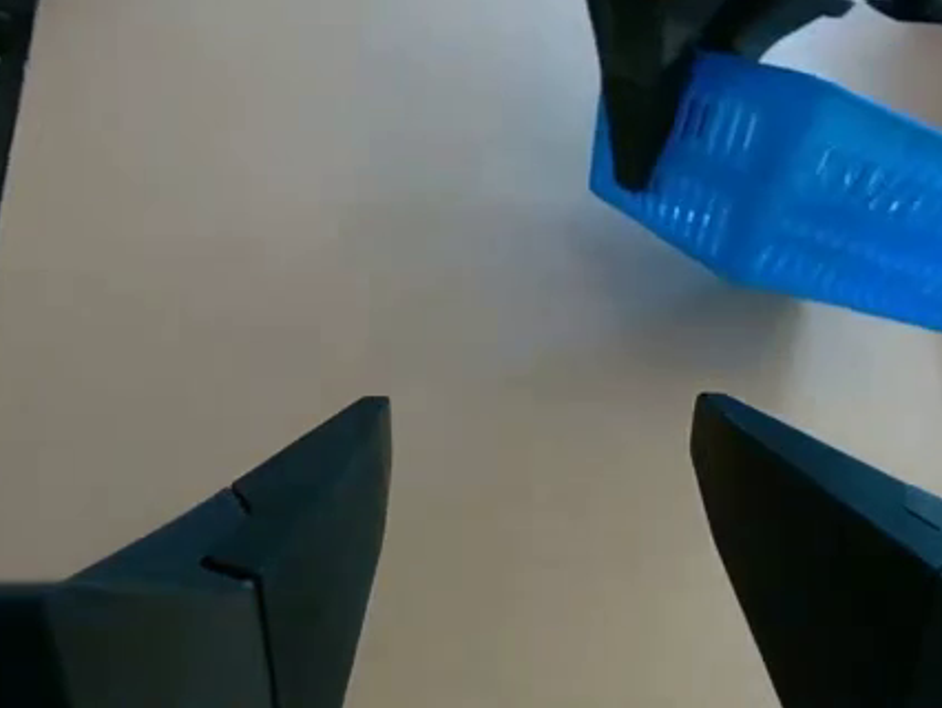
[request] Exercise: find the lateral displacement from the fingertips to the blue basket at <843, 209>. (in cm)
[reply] 9.1 right
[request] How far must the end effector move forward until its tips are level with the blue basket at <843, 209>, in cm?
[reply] 11.3
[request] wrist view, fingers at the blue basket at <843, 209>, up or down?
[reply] up
